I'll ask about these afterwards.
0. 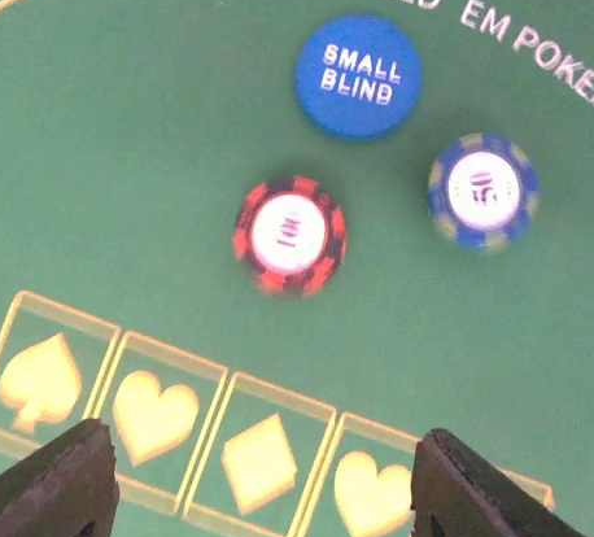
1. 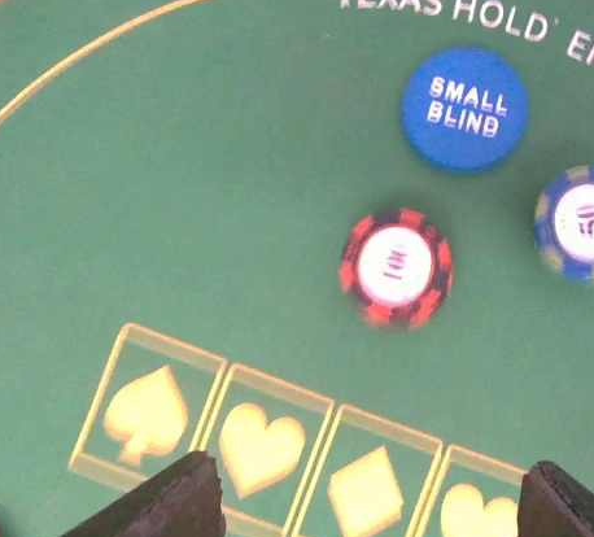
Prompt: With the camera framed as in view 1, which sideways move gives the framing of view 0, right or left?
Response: right

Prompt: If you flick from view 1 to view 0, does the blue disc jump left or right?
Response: left

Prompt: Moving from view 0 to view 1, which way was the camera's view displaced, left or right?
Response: left

